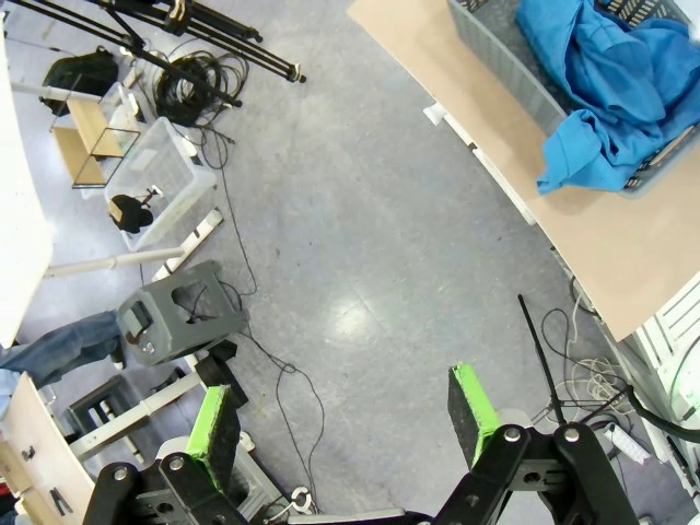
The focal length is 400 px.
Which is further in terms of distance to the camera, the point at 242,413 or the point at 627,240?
the point at 242,413

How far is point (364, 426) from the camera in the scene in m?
1.542

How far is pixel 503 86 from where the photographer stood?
442 mm

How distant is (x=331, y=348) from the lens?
1537 millimetres

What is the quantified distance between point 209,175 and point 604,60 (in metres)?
1.529

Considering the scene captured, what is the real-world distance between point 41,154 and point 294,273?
2324 mm

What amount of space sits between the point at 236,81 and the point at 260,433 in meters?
1.590

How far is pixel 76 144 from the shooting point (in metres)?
1.535

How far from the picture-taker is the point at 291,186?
1497 millimetres

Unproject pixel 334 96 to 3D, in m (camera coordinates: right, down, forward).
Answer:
(-0.061, -0.630, 1.397)

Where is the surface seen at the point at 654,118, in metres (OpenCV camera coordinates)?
(0.321, -0.154, 0.308)

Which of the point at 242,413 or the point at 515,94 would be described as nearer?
the point at 515,94

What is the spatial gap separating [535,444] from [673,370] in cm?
69.3

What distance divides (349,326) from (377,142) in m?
0.693

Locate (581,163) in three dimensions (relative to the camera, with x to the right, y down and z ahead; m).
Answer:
(0.214, -0.094, 0.315)

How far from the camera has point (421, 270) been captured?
1.385 meters

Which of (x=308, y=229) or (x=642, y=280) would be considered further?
(x=308, y=229)

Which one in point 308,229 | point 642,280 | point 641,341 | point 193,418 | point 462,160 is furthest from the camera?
point 193,418

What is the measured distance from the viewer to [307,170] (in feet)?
4.814

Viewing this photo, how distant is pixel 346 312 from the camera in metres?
1.496

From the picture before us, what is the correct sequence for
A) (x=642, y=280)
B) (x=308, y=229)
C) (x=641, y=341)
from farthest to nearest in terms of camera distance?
(x=308, y=229) → (x=641, y=341) → (x=642, y=280)

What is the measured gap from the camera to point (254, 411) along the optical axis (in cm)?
170.9

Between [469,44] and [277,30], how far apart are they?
1.312 meters
